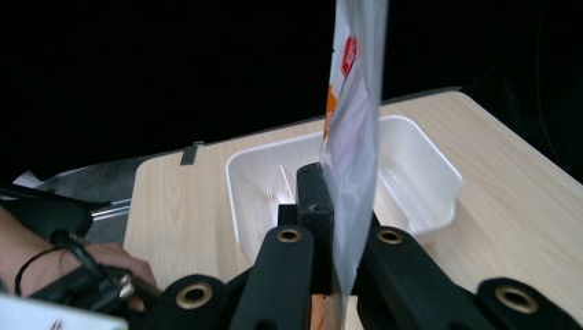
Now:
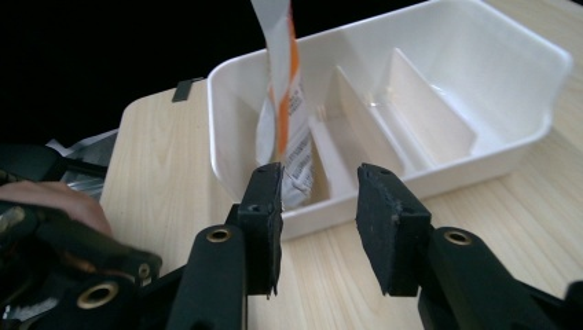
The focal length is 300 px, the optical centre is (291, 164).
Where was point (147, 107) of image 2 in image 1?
[158, 169]
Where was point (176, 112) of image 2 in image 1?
[184, 174]
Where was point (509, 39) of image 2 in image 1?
[431, 154]
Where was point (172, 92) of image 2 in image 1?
[179, 156]
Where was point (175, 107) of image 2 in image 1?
[183, 170]
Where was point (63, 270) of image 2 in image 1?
[148, 313]
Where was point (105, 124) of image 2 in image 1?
[85, 159]
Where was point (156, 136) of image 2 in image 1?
[168, 196]
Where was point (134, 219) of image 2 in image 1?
[154, 268]
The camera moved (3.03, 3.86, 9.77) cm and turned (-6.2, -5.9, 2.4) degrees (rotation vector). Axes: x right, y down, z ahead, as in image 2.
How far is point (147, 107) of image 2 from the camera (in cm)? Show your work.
Same point in image 1: (158, 169)
Lens distortion: small
With the camera's turn undone = (158, 169) rotated by (6.2, 5.9, -2.4) degrees = (193, 142)
Disparity in x = 193 - 147 = 46 px
Pixels from centre = 193 - 291 = -98 px
Depth = (focal length * move right - pixels from centre * move ahead) / disparity = (300 * 3.03 - (-98) * 9.77) / 46 = (909 - (-957.46)) / 46 = 1866.46 / 46 = 40.6 cm
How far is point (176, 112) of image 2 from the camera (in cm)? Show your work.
Same point in image 1: (184, 174)
Lens distortion: small
With the camera's turn undone = (184, 174) rotated by (6.2, 5.9, -2.4) degrees = (217, 145)
Disparity in x = 217 - 176 = 41 px
Pixels from centre = 217 - 291 = -74 px
Depth = (focal length * move right - pixels from centre * move ahead) / disparity = (300 * 3.03 - (-74) * 9.77) / 41 = (909 - (-722.98)) / 41 = 1631.98 / 41 = 39.8 cm
